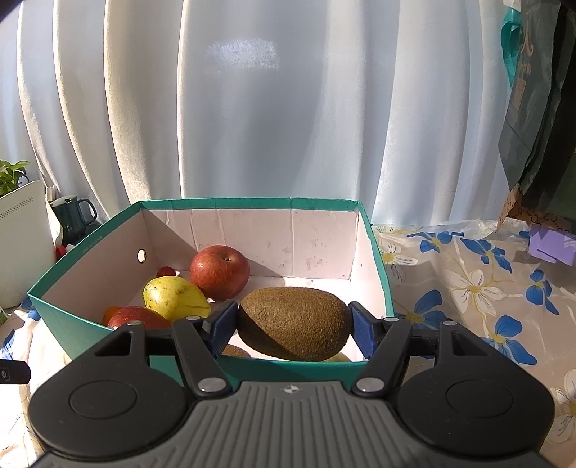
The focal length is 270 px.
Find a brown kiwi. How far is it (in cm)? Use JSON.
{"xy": [291, 324], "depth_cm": 11.7}
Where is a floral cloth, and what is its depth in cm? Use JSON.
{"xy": [517, 301], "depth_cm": 26.5}
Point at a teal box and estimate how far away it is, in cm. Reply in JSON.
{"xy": [313, 242], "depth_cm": 31.5}
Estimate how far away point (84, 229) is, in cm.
48.4
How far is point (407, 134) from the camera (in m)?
0.380
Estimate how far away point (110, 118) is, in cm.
35.7
